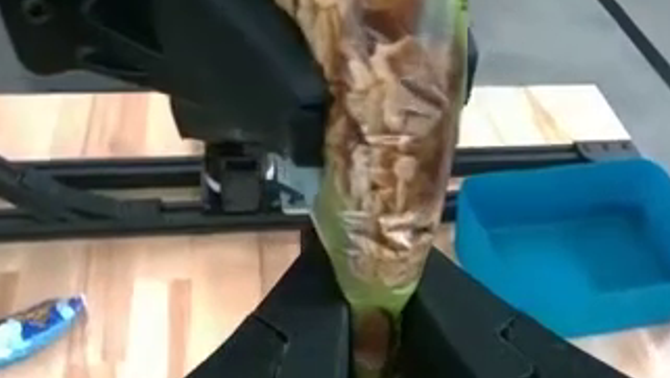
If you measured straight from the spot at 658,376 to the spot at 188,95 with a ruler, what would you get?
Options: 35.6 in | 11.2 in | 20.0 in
20.0 in
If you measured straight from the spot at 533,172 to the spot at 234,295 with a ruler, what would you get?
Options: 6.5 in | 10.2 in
10.2 in
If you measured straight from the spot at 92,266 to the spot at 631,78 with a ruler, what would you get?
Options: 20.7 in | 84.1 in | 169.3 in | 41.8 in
84.1 in
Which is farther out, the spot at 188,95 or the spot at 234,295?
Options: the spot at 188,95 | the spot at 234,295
the spot at 234,295
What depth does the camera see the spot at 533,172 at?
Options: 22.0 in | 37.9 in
22.0 in
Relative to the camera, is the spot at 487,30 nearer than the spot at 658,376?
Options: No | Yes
No
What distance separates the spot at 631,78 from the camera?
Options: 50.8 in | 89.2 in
89.2 in
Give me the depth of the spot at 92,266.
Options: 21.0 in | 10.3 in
21.0 in
